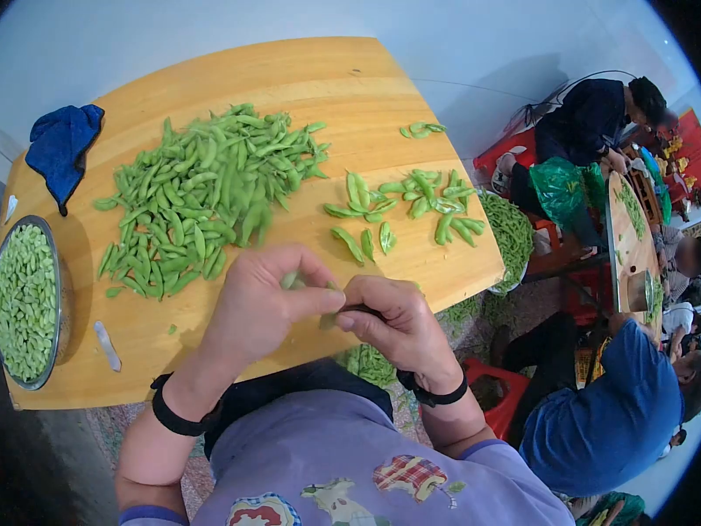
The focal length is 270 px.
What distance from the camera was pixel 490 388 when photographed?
36.04 inches

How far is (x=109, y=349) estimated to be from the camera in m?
0.23

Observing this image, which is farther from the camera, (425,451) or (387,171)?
(387,171)

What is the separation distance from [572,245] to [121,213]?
1.68 meters

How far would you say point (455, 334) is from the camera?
116.7cm

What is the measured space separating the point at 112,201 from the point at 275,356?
12.77 inches

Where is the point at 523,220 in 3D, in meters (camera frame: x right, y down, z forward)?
(0.735, -0.177, 0.963)

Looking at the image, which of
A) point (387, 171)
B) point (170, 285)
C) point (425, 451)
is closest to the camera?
point (425, 451)

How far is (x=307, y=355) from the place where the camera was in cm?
29.6

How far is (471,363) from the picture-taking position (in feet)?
3.59

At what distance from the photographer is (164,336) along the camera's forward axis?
262 millimetres

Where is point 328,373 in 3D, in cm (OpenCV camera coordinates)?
(-3.8, 20.5, 46.7)

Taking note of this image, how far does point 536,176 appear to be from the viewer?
891 mm

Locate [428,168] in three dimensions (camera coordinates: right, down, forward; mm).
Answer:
(125, -150, 398)

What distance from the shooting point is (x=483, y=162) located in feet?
4.68

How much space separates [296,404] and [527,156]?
1.72 m

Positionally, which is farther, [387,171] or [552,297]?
[552,297]

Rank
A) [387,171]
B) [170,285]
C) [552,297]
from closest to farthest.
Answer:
[170,285], [387,171], [552,297]

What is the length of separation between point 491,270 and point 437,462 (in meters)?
0.29

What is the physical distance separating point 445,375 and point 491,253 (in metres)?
0.25

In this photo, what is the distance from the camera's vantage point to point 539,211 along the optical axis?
1.38m

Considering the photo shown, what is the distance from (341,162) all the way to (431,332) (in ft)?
0.88

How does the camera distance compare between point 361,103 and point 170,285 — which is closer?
point 170,285
